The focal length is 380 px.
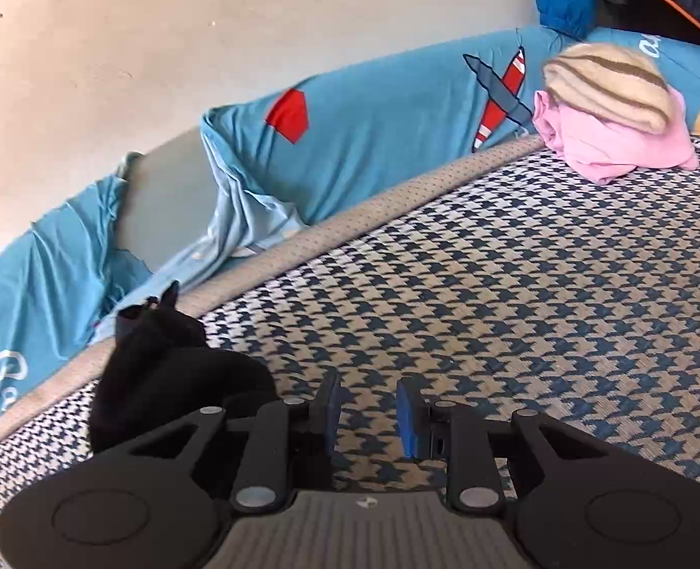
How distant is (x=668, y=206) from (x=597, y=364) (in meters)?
0.233

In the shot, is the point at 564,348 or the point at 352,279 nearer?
the point at 564,348

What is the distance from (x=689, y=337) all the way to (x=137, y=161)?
536mm

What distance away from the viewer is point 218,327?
1.139 ft

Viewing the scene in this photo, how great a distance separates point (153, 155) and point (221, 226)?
0.384 feet

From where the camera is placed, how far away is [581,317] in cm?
24.4

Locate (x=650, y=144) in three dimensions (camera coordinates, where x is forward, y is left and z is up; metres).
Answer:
(0.331, -0.360, 0.174)

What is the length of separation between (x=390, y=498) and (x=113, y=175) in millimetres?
425

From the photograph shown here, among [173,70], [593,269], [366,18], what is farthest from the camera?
[366,18]

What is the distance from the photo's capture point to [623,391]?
191 millimetres

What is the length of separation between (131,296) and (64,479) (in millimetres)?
364

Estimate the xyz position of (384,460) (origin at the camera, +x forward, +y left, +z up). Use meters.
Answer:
(0.215, -0.021, -0.107)

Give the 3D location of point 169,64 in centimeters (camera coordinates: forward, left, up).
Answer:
(36.8, 22.2, 26.8)

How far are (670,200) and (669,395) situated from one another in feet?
0.826

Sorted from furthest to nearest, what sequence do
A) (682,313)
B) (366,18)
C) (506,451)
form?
(366,18) → (682,313) → (506,451)

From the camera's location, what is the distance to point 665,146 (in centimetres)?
32.2

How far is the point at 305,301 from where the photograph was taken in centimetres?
34.0

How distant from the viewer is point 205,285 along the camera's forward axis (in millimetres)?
375

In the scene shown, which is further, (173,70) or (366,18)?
(366,18)

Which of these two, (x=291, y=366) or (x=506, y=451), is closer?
(x=506, y=451)

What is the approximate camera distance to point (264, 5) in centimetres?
37.9

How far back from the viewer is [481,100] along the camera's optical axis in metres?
0.448

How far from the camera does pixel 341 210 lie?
424 millimetres
